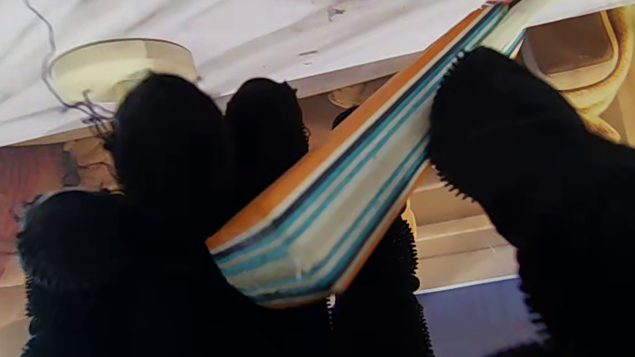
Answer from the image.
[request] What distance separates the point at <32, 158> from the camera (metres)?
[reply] 0.499 m
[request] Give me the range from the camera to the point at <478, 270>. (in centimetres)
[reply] 48.7 cm
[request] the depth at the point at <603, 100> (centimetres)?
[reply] 49.4 cm
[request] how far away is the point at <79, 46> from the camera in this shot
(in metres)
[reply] 0.210 m
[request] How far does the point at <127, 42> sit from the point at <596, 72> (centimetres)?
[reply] 51.5 cm
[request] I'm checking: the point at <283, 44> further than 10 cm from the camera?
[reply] Yes
